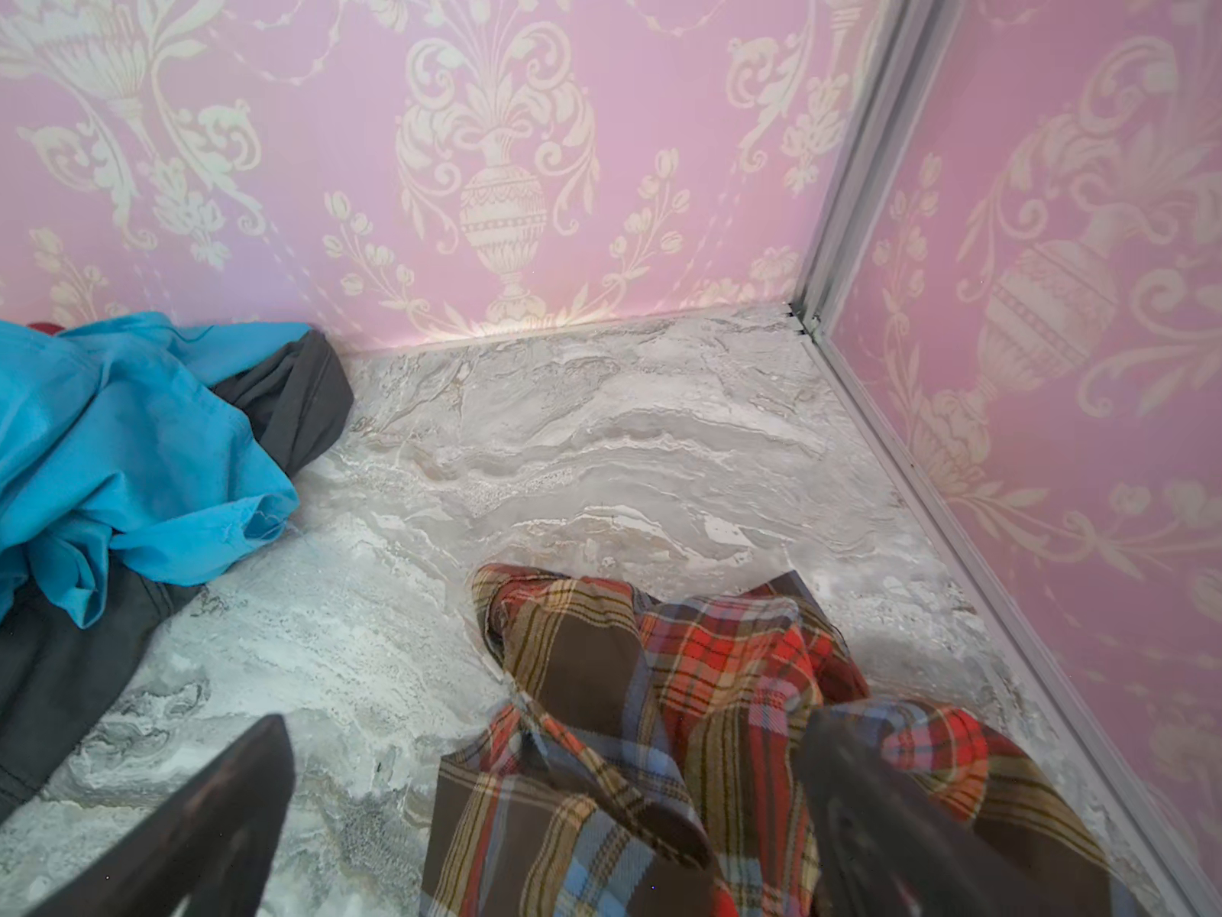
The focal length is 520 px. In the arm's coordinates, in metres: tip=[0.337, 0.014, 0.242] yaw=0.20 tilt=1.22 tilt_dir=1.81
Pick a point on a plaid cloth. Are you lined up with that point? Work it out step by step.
Plaid cloth: pixel (621, 800)
Going straight down, the gripper lands at: (559, 833)
Offset right in the image ≈ 0.021 m
Offset up in the image ≈ 0.008 m
Image right, in the arm's axes = (cos(yaw), sin(yaw)) = (cos(0.20), sin(0.20)) = (0.980, 0.199)
Image up, in the arm's axes = (-sin(yaw), cos(yaw)) = (-0.199, 0.980)
Move = offset right × image right + offset up × image up = 0.021 × (0.980, 0.199) + 0.008 × (-0.199, 0.980) = (0.019, 0.012) m
New position = tip + move = (0.337, 0.014) + (0.019, 0.012) = (0.356, 0.026) m
Length of the move = √(0.019² + 0.012²) = 0.022 m
Lined up (within 0.02 m)? 0.022 ≥ 0.02, so no
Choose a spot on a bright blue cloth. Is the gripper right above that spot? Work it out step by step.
Bright blue cloth: pixel (101, 460)
Going straight down, the gripper lands at: (559, 833)
Offset right in the image ≈ -0.268 m
Offset up in the image ≈ 0.178 m
Image right, in the arm's axes = (cos(yaw), sin(yaw)) = (cos(0.20), sin(0.20)) = (0.980, 0.199)
Image up, in the arm's axes = (-sin(yaw), cos(yaw)) = (-0.199, 0.980)
Move = offset right × image right + offset up × image up = -0.268 × (0.980, 0.199) + 0.178 × (-0.199, 0.980) = (-0.298, 0.121) m
New position = tip + move = (0.337, 0.014) + (-0.298, 0.121) = (0.039, 0.135) m
Length of the move = √((-0.298)² + 0.121²) = 0.322 m
Lined up (within 0.02 m)? 0.322 ≥ 0.02, so no
